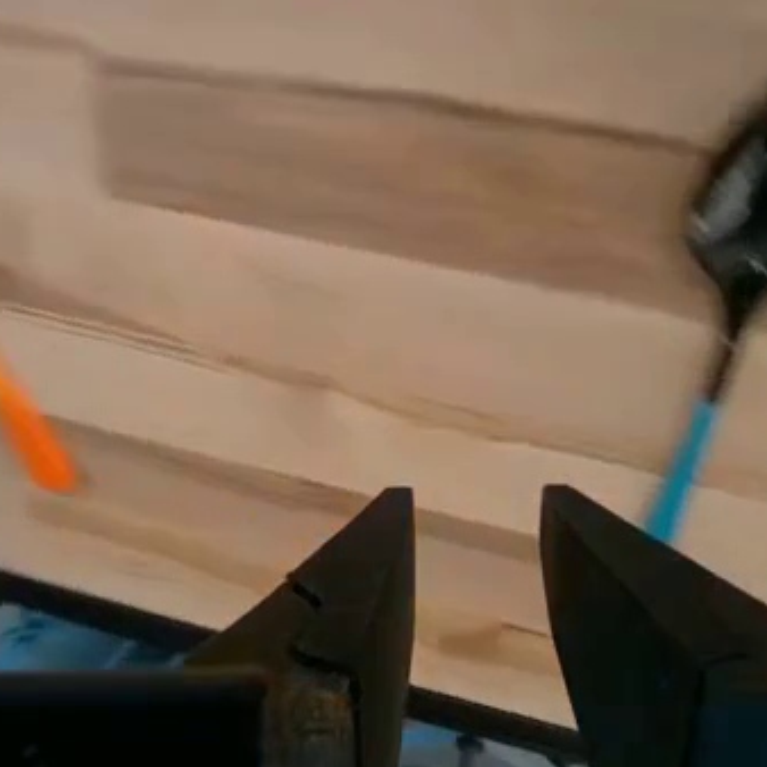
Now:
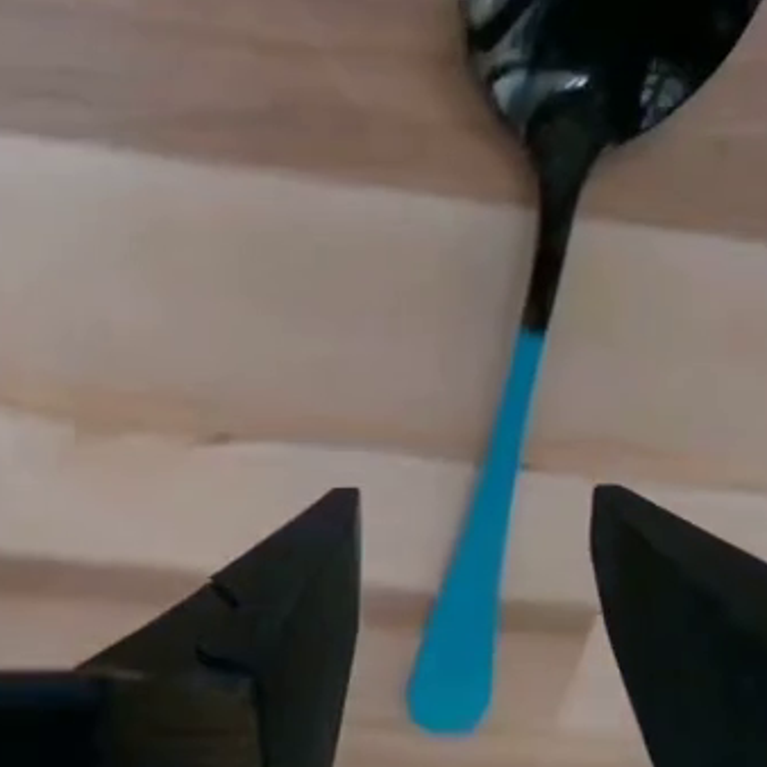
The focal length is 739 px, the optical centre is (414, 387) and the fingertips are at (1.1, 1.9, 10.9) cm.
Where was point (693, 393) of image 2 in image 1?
out of view
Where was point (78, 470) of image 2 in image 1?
[411, 446]
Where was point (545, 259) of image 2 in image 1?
[726, 355]
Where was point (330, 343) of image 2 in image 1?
[575, 389]
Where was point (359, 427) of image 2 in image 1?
[587, 443]
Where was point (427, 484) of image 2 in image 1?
[628, 485]
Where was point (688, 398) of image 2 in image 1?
out of view
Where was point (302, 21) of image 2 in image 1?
[584, 210]
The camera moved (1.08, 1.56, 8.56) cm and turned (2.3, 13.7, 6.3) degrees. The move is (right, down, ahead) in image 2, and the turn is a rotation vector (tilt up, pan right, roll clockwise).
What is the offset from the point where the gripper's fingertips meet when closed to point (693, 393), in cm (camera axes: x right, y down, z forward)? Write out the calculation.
Same point in image 1: out of view, so can't triangulate
Depth by eye ≈ 14.7 cm
Right of the camera = (x - centre x) × depth / focal length = (693 - 414) × 14.7 / 739 = 5.5 cm
Down from the camera = (y - centre y) × depth / focal length = (393 - 387) × 14.7 / 739 = 0.1 cm
Offset = (right, down, depth) - fingertips = (5.5, 0.1, 14.7) - (1.1, 1.9, 10.9) = (4.4, -1.8, 3.8) cm
Would closing now pinch that exact spot? no
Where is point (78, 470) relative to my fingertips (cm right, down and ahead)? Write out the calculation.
Same point in image 1: (411, 446)
Lens distortion: small
With the camera's turn undone = (411, 446) rotated by (-2.3, -13.7, -6.3) degrees = (239, 488)
Parallax in x = 239 - 78 = 161 px
Pixels from centre = 239 - 414 = -175 px
Depth = (focal length × move right - pixels from centre × move ahead) / parallax = (739 × 1.08 - (-175) × 8.56) / 161 = (798.12 - (-1498)) / 161 = 2296.12 / 161 = 14.3 cm
Right of the camera = (x - centre x) × depth / focal length = (78 - 414) × 14.3 / 739 = -6.5 cm
Down from the camera = (y - centre y) × depth / focal length = (470 - 387) × 14.3 / 739 = 1.6 cm
Offset = (right, down, depth) - fingertips = (-6.5, 1.6, 14.3) - (1.1, 1.9, 10.9) = (-7.6, -0.3, 3.4) cm
Would closing now pinch that exact spot? no
